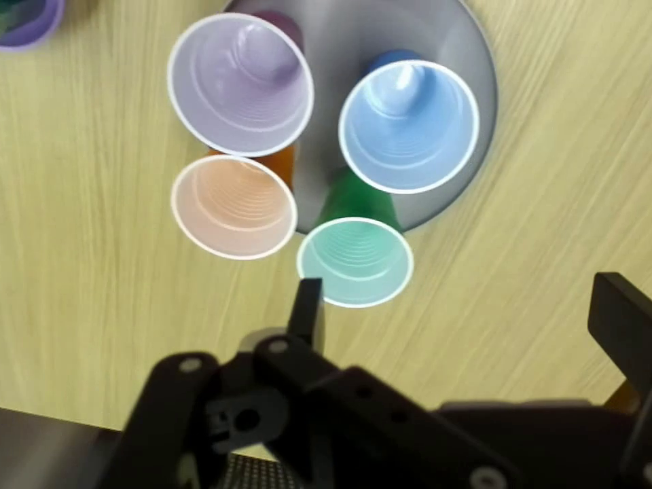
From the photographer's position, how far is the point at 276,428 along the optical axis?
0.119 m

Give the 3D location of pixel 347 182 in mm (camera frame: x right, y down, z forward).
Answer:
(21, -59, 468)

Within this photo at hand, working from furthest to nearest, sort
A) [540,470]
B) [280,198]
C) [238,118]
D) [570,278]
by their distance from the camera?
[570,278] > [280,198] > [238,118] > [540,470]

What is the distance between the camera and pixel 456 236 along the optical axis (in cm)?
51.5

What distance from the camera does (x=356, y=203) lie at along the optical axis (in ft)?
1.393

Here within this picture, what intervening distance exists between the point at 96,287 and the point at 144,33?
313 mm

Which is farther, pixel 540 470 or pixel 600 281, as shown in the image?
pixel 600 281

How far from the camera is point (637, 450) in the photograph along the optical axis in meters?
0.072

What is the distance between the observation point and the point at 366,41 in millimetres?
412

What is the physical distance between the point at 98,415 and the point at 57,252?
308 millimetres

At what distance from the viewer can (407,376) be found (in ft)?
2.117

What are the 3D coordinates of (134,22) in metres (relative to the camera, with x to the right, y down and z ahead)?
(-0.160, -0.186, 0.432)

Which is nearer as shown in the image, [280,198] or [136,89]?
[280,198]

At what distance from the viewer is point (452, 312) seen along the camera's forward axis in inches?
22.64

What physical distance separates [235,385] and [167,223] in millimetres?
460

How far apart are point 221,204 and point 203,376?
1.050ft

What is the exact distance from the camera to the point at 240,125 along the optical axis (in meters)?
0.361

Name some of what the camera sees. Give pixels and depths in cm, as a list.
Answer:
- gray plate (332, 41): 41.6 cm
